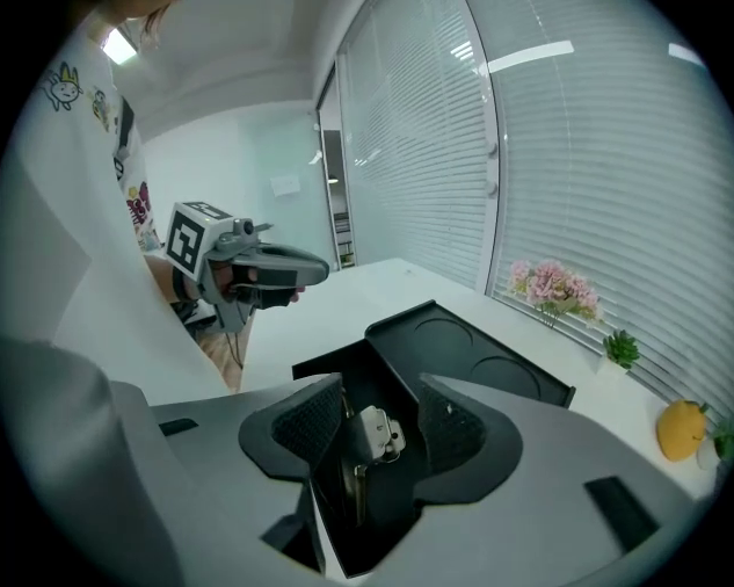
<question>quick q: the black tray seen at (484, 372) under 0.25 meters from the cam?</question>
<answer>Yes.</answer>
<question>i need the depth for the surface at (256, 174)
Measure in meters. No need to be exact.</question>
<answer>1.49 meters.</answer>
